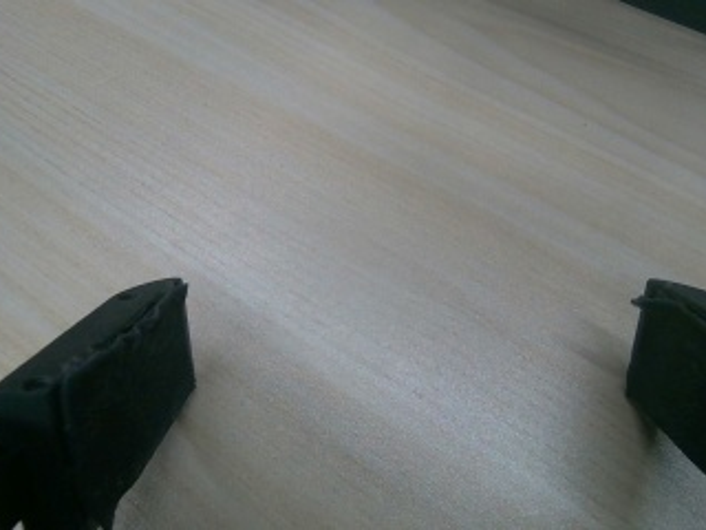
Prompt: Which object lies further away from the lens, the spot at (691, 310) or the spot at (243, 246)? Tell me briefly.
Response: Probably the spot at (243, 246).

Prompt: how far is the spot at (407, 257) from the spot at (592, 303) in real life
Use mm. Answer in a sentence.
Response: I get 43 millimeters.

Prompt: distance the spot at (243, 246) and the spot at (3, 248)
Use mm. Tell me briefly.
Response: 58 millimeters or so.

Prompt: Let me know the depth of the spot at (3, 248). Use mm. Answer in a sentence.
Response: I'd say 116 millimeters.

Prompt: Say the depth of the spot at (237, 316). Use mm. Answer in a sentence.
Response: The camera is 108 millimeters from the spot at (237, 316).

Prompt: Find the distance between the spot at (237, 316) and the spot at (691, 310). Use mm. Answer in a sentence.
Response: They're about 85 millimeters apart.

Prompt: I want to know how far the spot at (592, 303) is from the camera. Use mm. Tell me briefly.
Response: Approximately 108 millimeters.

